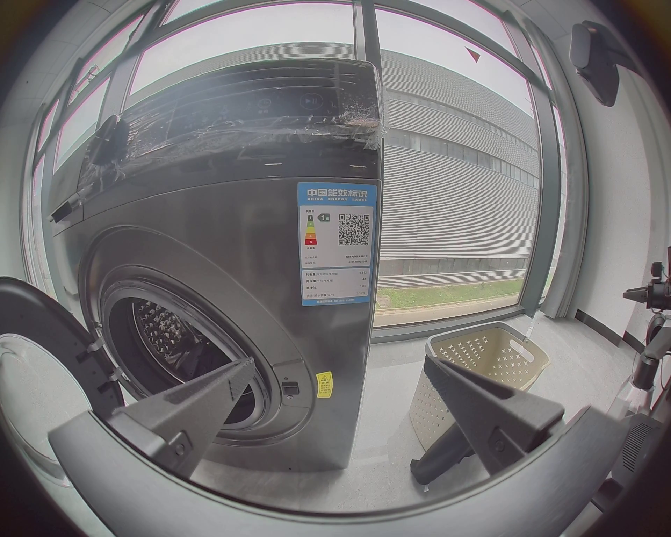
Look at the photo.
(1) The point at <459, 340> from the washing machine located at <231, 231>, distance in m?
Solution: ~0.663m
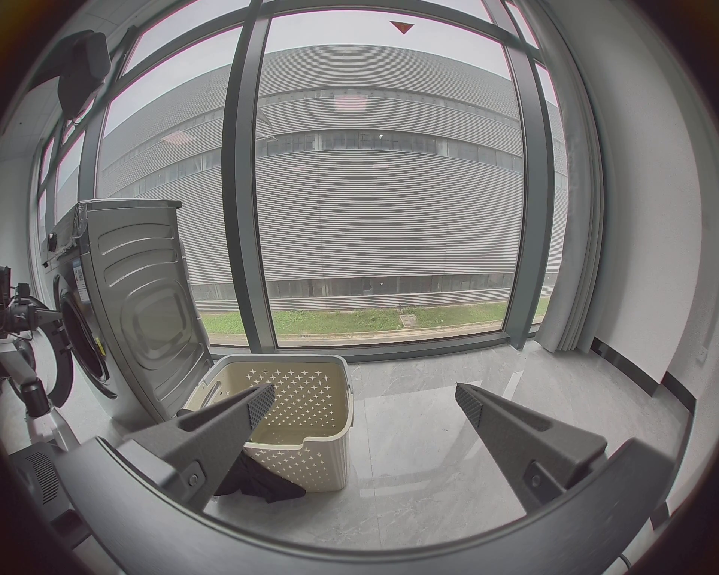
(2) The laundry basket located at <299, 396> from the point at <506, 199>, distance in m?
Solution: ~1.278m
